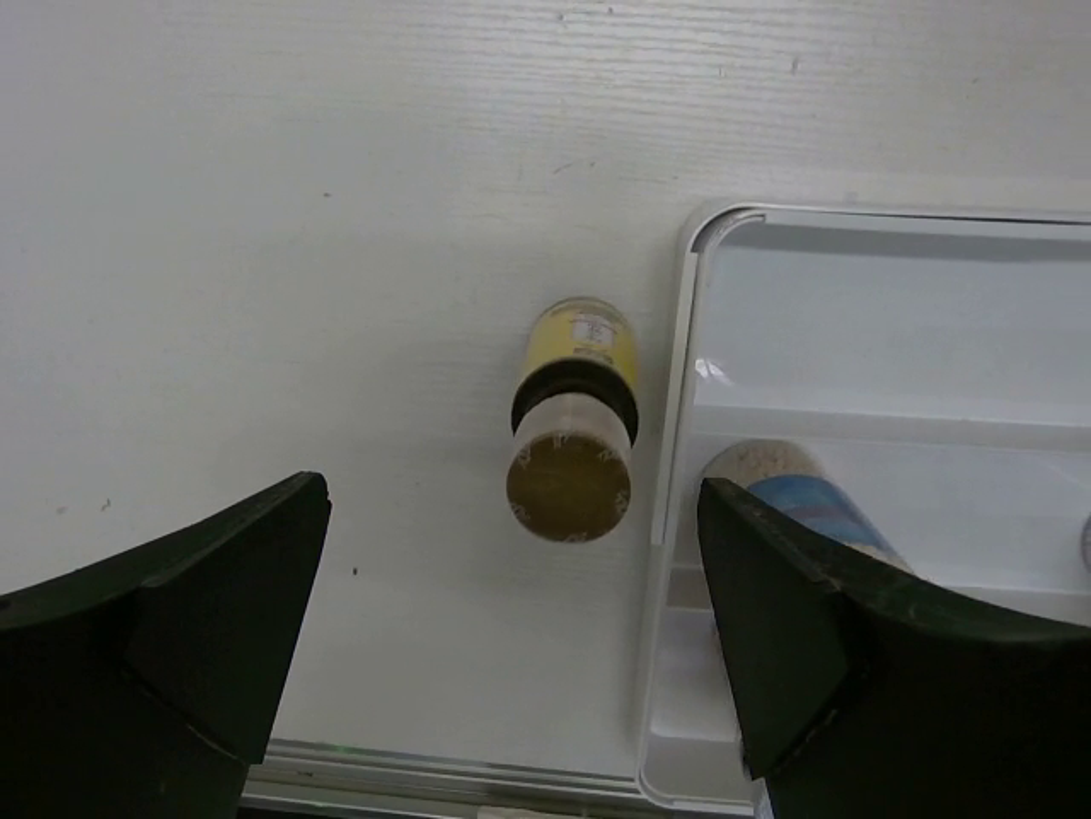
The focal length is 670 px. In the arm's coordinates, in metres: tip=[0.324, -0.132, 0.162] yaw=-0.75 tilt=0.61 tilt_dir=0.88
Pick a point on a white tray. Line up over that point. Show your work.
White tray: pixel (914, 348)
Going straight down, the gripper lands at: (508, 491)
Offset right in the picture ≈ 0.155 m
Offset up in the picture ≈ 0.009 m
Picture right, in the arm's axes = (cos(yaw), sin(yaw)) = (cos(-0.75), sin(-0.75)) = (0.732, -0.682)
Picture up, in the arm's axes = (-sin(yaw), cos(yaw)) = (0.682, 0.732)
Move = offset right × picture right + offset up × picture up = 0.155 × (0.732, -0.682) + 0.009 × (0.682, 0.732) = (0.120, -0.099) m
Goal = tip + move = (0.324, -0.132) + (0.120, -0.099) = (0.444, -0.231) m
Distance to move = √(0.120² + (-0.099)²) = 0.156 m
Already lined up (within 0.02 m)? 0.156 ≥ 0.02, so no
